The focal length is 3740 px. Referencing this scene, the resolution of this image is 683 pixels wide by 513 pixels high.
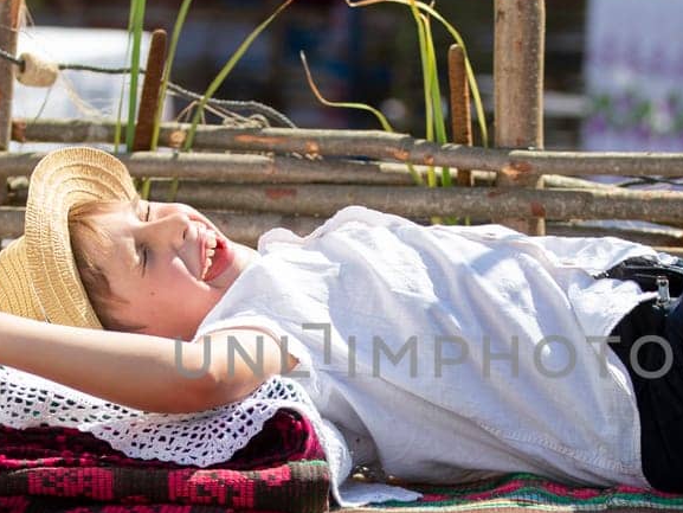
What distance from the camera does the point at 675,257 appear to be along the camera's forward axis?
692cm

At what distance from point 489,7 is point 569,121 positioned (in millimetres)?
616

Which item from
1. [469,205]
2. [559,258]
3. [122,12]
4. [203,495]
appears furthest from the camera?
[122,12]

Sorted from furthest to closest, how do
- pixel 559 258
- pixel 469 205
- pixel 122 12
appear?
1. pixel 122 12
2. pixel 469 205
3. pixel 559 258

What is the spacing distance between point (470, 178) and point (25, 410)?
2265 mm

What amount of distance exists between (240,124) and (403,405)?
216 centimetres

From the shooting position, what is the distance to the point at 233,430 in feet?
17.7

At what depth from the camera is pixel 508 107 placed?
7.34 metres

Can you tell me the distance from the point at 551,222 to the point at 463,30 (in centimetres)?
790

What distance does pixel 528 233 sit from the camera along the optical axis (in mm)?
7469

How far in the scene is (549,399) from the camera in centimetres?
581

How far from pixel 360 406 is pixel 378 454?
0.58 ft

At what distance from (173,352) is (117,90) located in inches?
284

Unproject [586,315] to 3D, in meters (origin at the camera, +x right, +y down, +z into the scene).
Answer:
(0.38, 0.09, 5.85)

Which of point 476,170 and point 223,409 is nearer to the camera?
point 223,409

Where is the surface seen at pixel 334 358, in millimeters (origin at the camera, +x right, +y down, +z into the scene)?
(-11, 156, 5735)

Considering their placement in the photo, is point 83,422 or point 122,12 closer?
point 83,422

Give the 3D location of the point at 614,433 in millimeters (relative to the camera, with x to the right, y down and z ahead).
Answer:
(424, 273, 5794)

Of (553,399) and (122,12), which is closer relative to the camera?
(553,399)

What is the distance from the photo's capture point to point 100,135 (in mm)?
7846

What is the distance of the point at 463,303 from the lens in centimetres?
591

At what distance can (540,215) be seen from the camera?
289 inches

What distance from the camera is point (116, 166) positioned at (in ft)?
20.7
